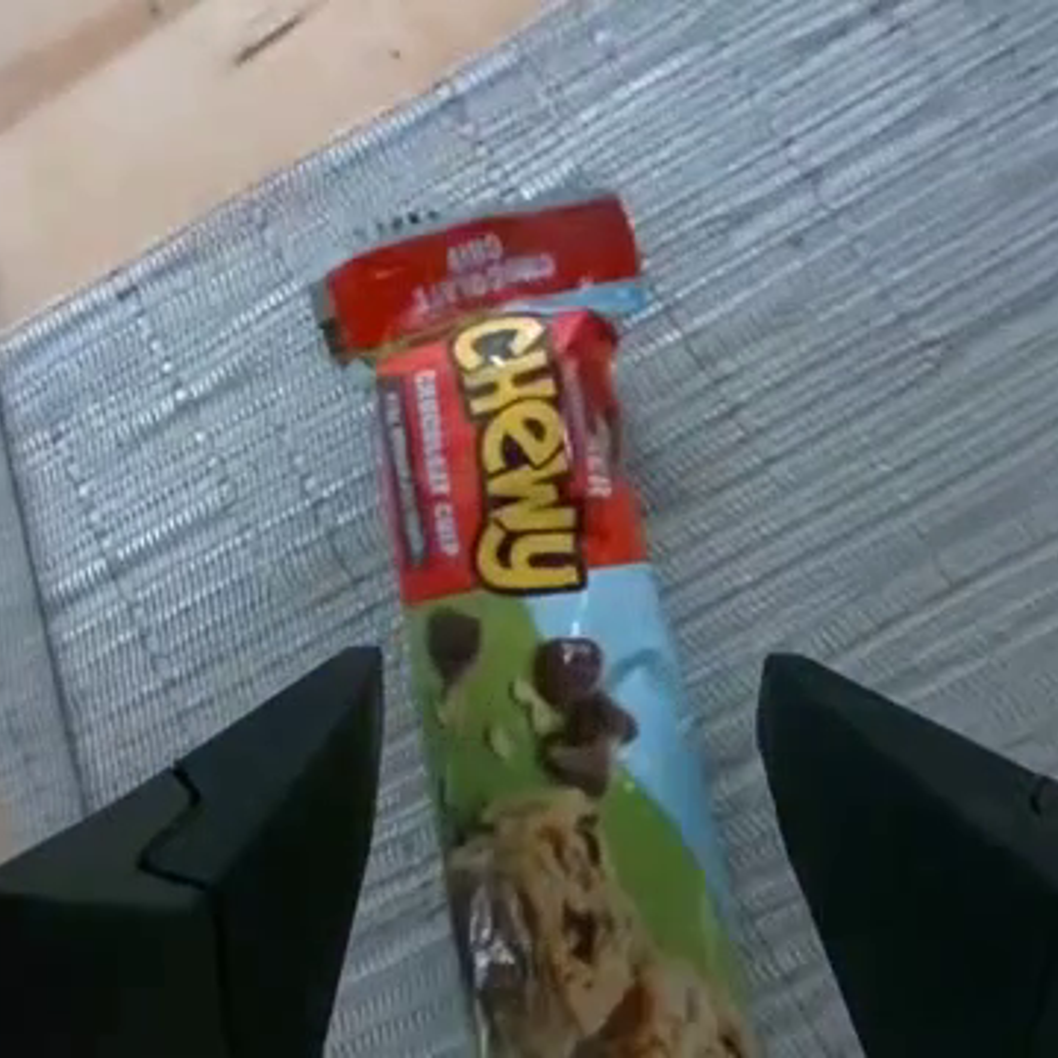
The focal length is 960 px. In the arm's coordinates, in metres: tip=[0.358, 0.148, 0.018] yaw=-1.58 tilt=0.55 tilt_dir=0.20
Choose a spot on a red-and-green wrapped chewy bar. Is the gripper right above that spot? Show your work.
Red-and-green wrapped chewy bar: pixel (524, 589)
Where the gripper would land: (589, 704)
Offset right in the picture ≈ -0.006 m
Offset up in the picture ≈ 0.012 m
Picture right, in the arm's axes = (cos(yaw), sin(yaw)) = (cos(-1.58), sin(-1.58)) = (-0.009, -1.000)
Picture up, in the arm's axes = (-sin(yaw), cos(yaw)) = (1.000, -0.009)
Move = offset right × picture right + offset up × picture up = -0.006 × (-0.009, -1.000) + 0.012 × (1.000, -0.009) = (0.012, 0.006) m
Target = tip + move = (0.358, 0.148) + (0.012, 0.006) = (0.370, 0.154) m
Length of the move = √(0.012² + 0.006²) = 0.013 m
Lined up (within 0.02 m)? 0.013 < 0.02, so yes
